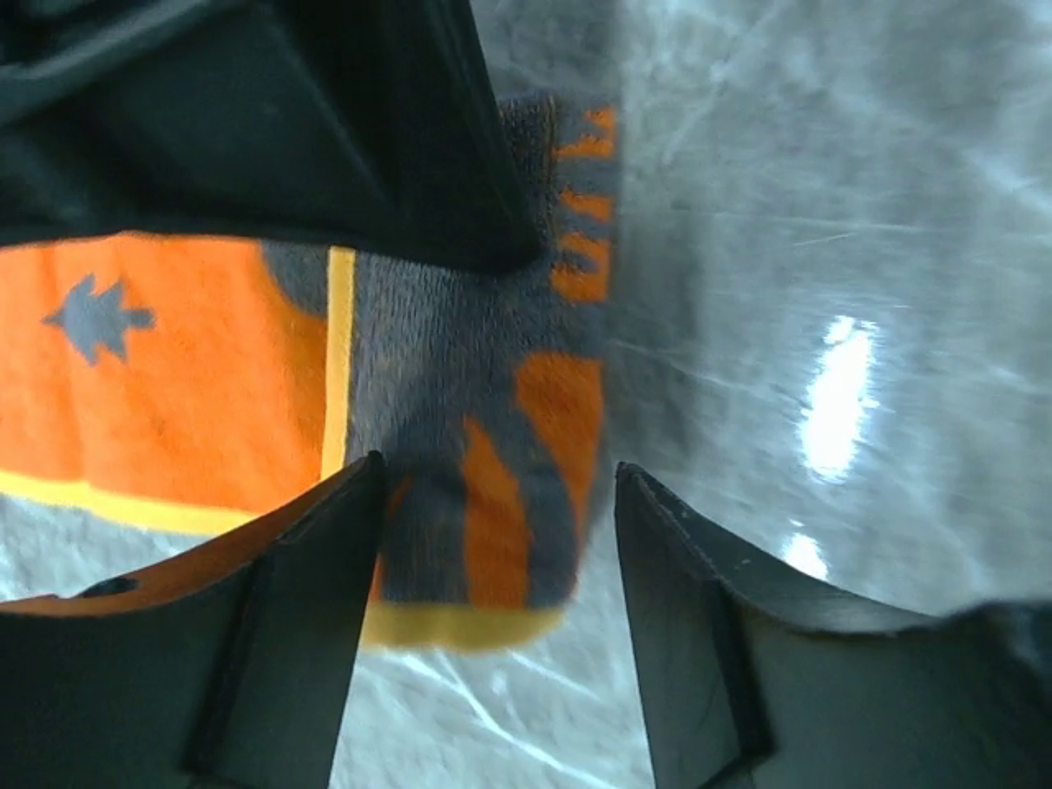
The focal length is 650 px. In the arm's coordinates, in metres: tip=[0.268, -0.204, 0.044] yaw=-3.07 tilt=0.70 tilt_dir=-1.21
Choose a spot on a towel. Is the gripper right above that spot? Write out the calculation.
Towel: pixel (191, 378)
Spot straight below the gripper: (514, 457)
Offset right in the picture ≈ -0.101 m
Offset up in the picture ≈ 0.013 m
Picture right, in the arm's axes = (cos(yaw), sin(yaw)) = (cos(-3.07), sin(-3.07)) = (-0.997, -0.072)
Picture up, in the arm's axes = (-sin(yaw), cos(yaw)) = (0.072, -0.997)
Move = offset right · picture right + offset up · picture up = -0.101 · (-0.997, -0.072) + 0.013 · (0.072, -0.997) = (0.102, -0.006) m
Target = tip + move = (0.268, -0.204) + (0.102, -0.006) = (0.370, -0.210) m
Length of the move = √(0.102² + (-0.006)²) = 0.102 m
Lined up (within 0.02 m)? 0.102 ≥ 0.02, so no
